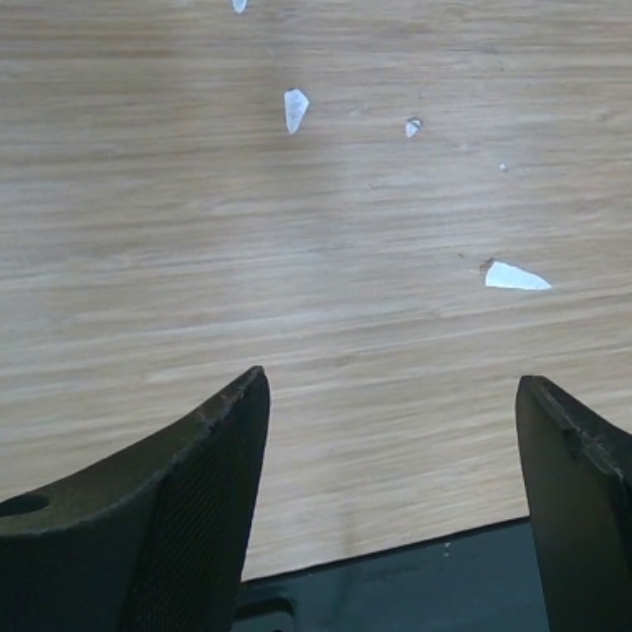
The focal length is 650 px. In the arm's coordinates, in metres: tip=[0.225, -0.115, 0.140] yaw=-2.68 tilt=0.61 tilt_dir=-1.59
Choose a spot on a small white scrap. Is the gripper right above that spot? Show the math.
Small white scrap: pixel (503, 275)
Spot straight below the gripper: (301, 246)
Gap right in the picture: about 0.092 m
Gap up in the picture: about -0.021 m
Picture right, in the arm's axes = (cos(yaw), sin(yaw)) = (cos(-2.68), sin(-2.68)) = (-0.895, -0.445)
Picture up, in the arm's axes = (-sin(yaw), cos(yaw)) = (0.445, -0.895)
Move = gap right * picture right + gap up * picture up = 0.092 * (-0.895, -0.445) + (-0.021) * (0.445, -0.895) = (-0.092, -0.022) m
New position = tip + move = (0.225, -0.115) + (-0.092, -0.022) = (0.133, -0.137) m
Length of the move = sqrt((-0.092)^2 + (-0.022)^2) = 0.095 m
Lined up (within 0.02 m)? 0.095 >= 0.02, so no
